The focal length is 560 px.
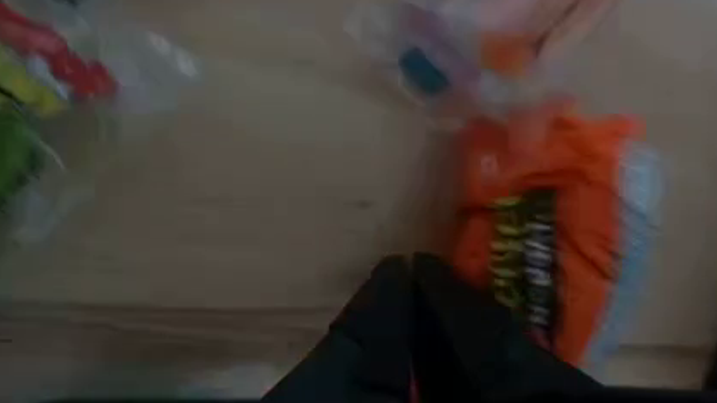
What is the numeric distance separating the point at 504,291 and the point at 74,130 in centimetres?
8.0

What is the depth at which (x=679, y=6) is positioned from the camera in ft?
0.416

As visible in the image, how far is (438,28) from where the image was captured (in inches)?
4.03

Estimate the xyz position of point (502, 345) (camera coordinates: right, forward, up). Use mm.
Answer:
(17, 69, -17)

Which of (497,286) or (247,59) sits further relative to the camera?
(497,286)

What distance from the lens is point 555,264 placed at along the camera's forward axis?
0.109 meters

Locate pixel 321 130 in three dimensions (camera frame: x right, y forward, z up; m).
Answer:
(-0.007, 0.098, 0.013)

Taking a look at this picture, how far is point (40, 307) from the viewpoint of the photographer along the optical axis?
8.7cm

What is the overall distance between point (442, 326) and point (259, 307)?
4.0 cm

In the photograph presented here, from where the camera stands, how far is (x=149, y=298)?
0.094m

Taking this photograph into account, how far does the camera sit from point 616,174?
0.108m

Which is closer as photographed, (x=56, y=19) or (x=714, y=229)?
(x=56, y=19)

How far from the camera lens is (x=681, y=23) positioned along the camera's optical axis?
0.421 ft

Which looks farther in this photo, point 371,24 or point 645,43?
point 645,43

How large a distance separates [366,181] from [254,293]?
29 mm

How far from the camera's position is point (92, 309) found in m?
0.090
